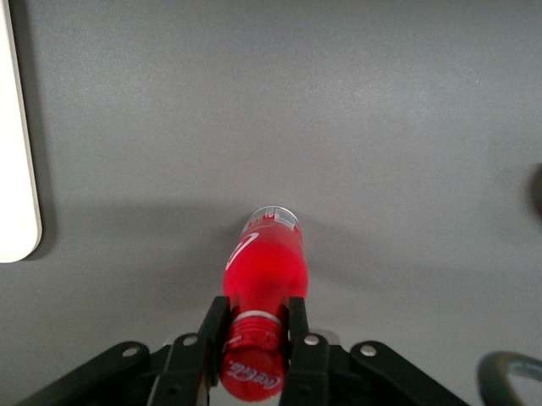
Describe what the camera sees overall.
A red bottle with white lettering sits between two black gripper fingers, against a plain grey surface. Part of a white object with a rounded corner shows at the left edge. Dark objects are partly visible at the right edge.

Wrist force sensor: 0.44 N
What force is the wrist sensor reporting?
The wrist sensor is reporting 0.44 N.

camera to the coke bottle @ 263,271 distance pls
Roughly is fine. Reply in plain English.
About 0.16 metres from the camera.

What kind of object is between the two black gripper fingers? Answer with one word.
Bottle

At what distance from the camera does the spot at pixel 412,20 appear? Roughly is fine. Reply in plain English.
Roughly 0.26 metres.

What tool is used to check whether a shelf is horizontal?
A spirit level

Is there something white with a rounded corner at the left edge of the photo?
Yes, a white object with a rounded corner is at the left edge.

